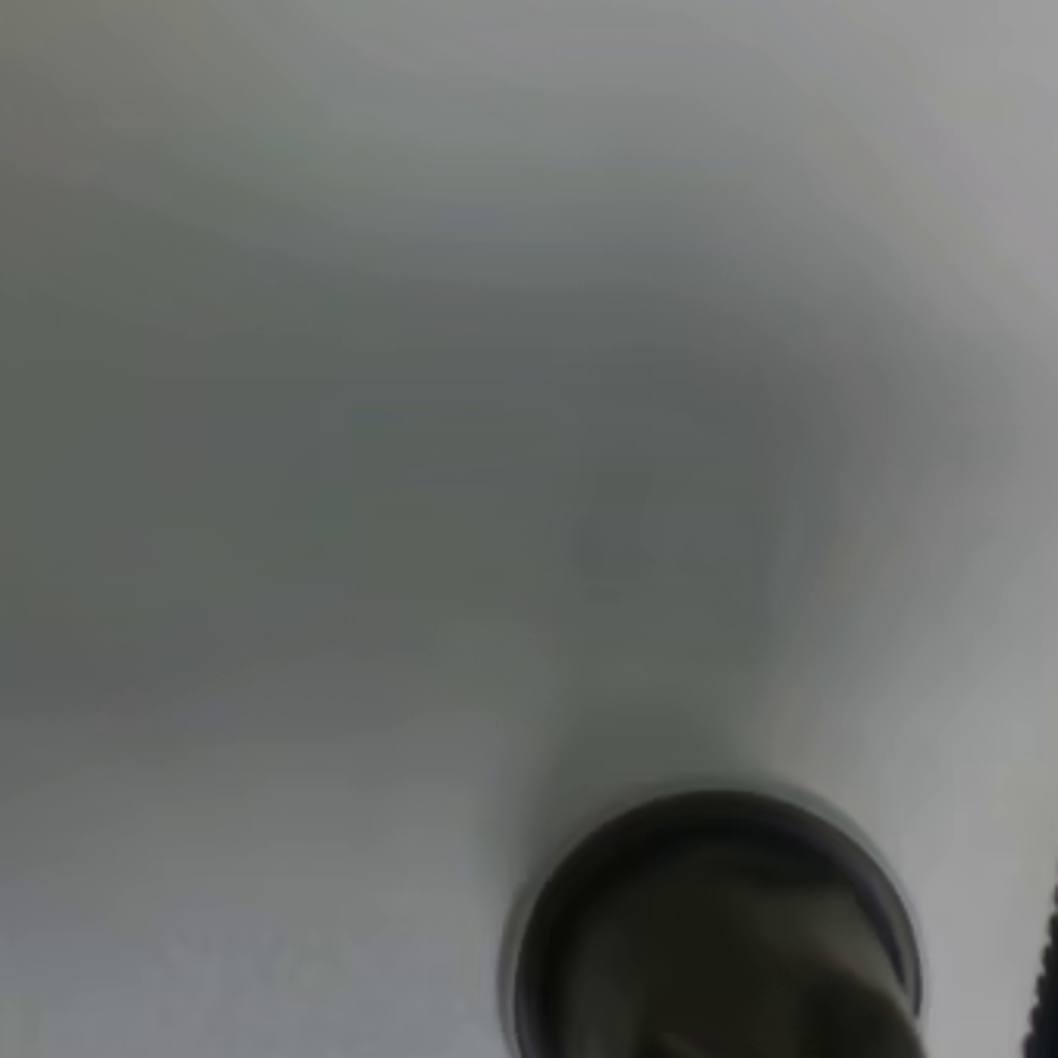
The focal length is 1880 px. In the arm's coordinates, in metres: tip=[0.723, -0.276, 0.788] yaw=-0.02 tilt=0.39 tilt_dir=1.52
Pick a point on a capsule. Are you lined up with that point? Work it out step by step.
Capsule: at (723, 1018)
Spot straight below the gripper: (390, 836)
Offset right in the image ~ 0.022 m
Offset up in the image ~ -0.007 m
Image right, in the arm's axes = (cos(yaw), sin(yaw)) = (cos(-0.02), sin(-0.02)) = (1.000, -0.020)
Image up, in the arm's axes = (-sin(yaw), cos(yaw)) = (0.020, 1.000)
Move = offset right * image right + offset up * image up = 0.022 * (1.000, -0.020) + (-0.007) * (0.020, 1.000) = (0.022, -0.007) m
New position = tip + move = (0.723, -0.276) + (0.022, -0.007) = (0.745, -0.283) m
Length of the move = sqrt(0.022**2 + (-0.007)**2) = 0.023 m
Lined up (within 0.02 m)? 0.023 >= 0.02, so no
